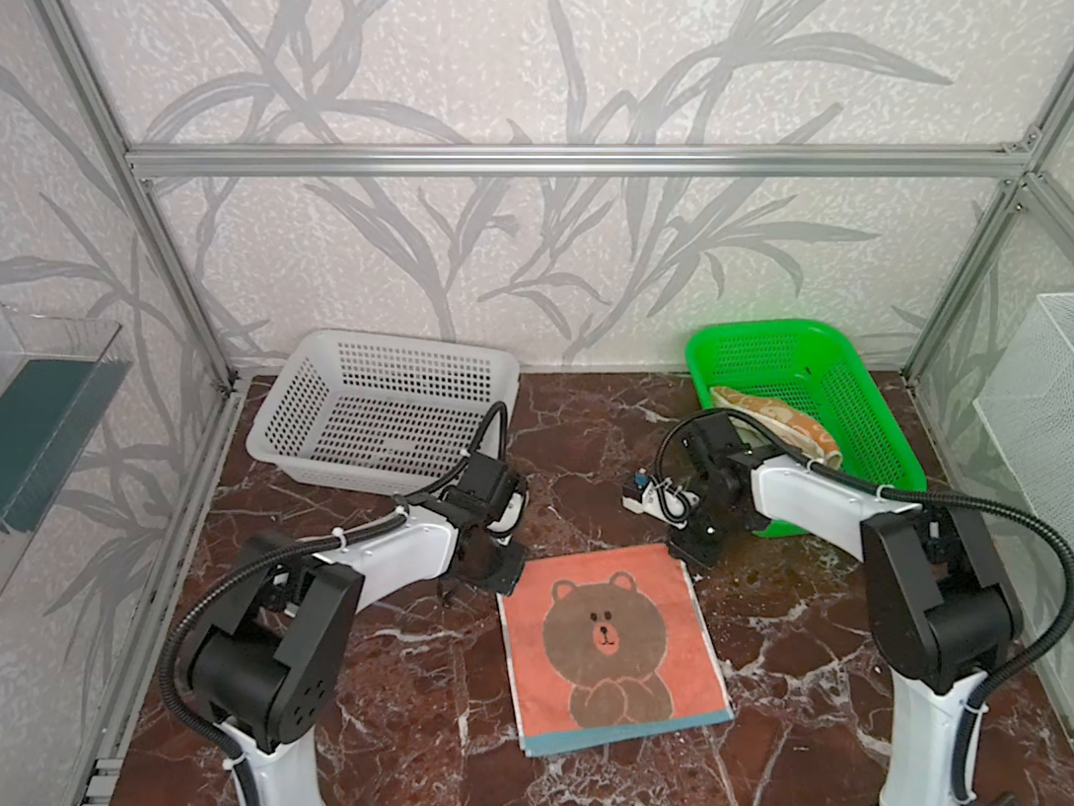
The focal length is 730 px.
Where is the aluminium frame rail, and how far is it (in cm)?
(142, 160), 95.9 cm
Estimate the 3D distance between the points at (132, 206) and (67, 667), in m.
0.60
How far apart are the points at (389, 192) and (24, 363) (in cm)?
49.8
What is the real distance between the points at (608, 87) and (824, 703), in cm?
81.1
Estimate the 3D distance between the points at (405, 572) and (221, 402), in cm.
78.1
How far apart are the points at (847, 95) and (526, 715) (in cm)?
87.4
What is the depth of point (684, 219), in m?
1.07
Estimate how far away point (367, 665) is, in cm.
91.6
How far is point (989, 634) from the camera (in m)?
0.56
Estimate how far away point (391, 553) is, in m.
0.60
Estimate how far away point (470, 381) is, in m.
1.16
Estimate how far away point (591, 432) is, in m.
1.16
